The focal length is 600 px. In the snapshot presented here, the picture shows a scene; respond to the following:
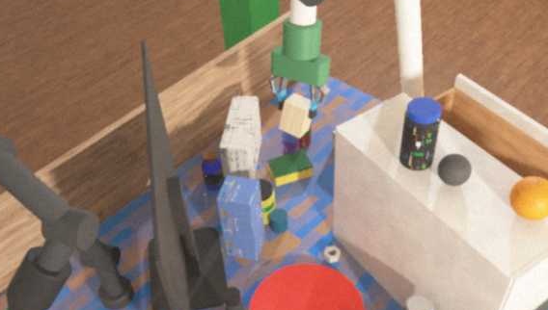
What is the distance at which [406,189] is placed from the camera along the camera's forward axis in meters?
1.061

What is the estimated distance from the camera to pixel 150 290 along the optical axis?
4.382 feet

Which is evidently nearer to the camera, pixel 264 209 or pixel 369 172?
pixel 369 172

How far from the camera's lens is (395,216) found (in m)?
1.133

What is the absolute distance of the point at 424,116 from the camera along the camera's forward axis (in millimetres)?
1001

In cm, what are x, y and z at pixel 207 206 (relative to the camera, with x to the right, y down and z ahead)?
(-16.5, 13.0, 150.4)

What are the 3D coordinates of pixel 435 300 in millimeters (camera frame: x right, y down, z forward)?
(306, 277, 1142)

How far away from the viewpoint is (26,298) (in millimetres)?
876

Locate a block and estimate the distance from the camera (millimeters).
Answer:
(295, 116), 1210 millimeters

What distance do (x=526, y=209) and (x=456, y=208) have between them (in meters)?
0.110

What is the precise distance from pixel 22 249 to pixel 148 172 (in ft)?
1.176

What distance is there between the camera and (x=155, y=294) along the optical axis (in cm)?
131.6

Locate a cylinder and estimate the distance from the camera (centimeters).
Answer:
(279, 220), 140.2 centimeters

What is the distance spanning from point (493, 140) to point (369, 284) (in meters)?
0.406

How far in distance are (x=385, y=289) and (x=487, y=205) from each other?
1.205 ft

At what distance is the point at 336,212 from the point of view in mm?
1346

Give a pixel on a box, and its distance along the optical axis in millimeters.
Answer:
(241, 138), 1454 millimeters

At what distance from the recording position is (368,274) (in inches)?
52.56
